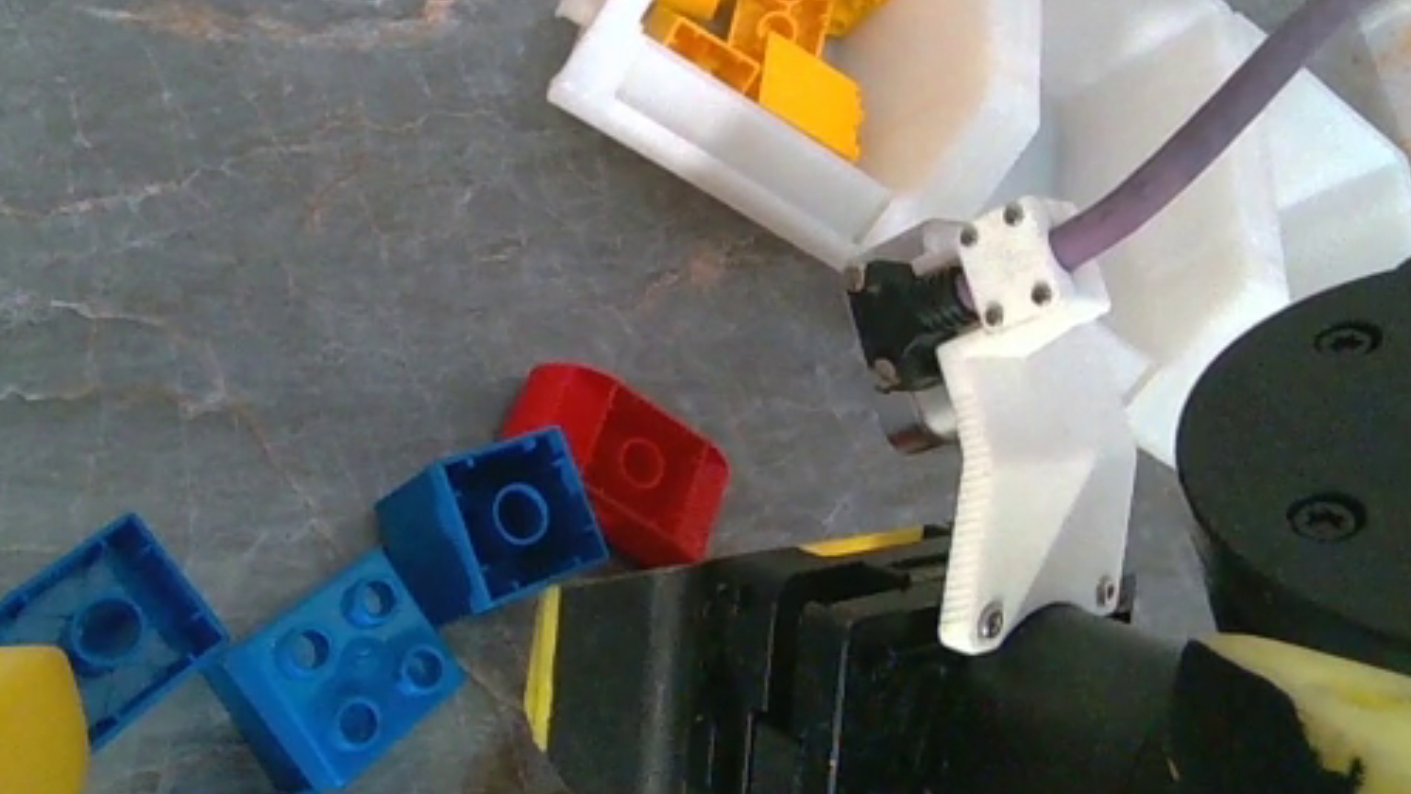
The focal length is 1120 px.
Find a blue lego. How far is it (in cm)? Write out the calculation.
Location: (128, 622)
Edge pixels: (50, 568), (155, 699)
Apparent span = sqrt((155 - 50)**2 + (699 - 568)**2) = 168 px
Actual span ~ 3.1 cm
Depth = focal length * actual span / apparent span = 1120 * 3.1 / 168 = 20.7 cm
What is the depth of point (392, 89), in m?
0.313
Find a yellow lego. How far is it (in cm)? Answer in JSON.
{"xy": [803, 92], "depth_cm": 35.2}
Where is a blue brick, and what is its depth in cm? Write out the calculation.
Location: (494, 523)
Edge pixels: (459, 454), (517, 599)
Apparent span = sqrt((517 - 459)**2 + (599 - 454)**2) = 156 px
Actual span ~ 3.3 cm
Depth = focal length * actual span / apparent span = 1120 * 3.3 / 156 = 23.7 cm
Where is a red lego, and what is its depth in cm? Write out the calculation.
Location: (653, 474)
Edge pixels: (520, 399), (713, 528)
Apparent span = sqrt((713 - 520)**2 + (528 - 399)**2) = 232 px
Actual span ~ 6.1 cm
Depth = focal length * actual span / apparent span = 1120 * 6.1 / 232 = 29.4 cm
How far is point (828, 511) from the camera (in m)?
0.337
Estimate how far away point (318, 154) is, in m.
0.292
